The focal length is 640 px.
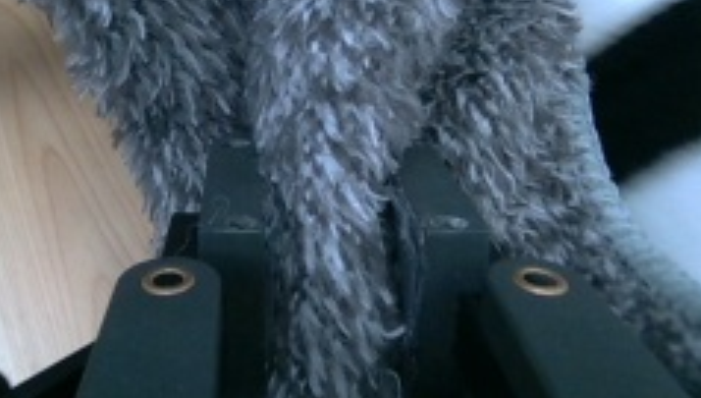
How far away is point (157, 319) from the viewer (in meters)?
0.06

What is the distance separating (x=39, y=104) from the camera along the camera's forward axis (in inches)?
9.58

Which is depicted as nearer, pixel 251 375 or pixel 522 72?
pixel 251 375

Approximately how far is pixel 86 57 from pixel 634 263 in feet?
0.27

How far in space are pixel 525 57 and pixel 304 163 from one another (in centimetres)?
4.0

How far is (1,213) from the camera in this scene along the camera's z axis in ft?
0.74

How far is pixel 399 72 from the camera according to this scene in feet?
0.29

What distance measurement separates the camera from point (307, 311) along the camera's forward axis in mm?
80

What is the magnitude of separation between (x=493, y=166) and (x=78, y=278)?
0.17m

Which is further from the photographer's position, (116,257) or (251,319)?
(116,257)

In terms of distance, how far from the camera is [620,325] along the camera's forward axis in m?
0.07

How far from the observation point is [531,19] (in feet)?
0.33

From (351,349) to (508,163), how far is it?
39 mm

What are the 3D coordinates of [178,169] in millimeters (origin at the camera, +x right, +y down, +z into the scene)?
(-27, -5, 97)

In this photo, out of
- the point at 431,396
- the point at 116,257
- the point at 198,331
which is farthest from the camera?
the point at 116,257

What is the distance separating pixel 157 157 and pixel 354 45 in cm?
3.5

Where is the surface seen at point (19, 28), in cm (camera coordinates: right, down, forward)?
(-14.5, -7.4, 25.9)

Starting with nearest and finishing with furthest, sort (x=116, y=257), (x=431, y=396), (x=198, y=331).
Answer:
1. (x=198, y=331)
2. (x=431, y=396)
3. (x=116, y=257)

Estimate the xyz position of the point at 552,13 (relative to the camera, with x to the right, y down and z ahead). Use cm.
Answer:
(3.1, -2.9, 10.2)

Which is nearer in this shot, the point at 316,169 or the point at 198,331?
the point at 198,331

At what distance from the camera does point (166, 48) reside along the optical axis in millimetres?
90

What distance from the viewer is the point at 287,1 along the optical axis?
89 millimetres
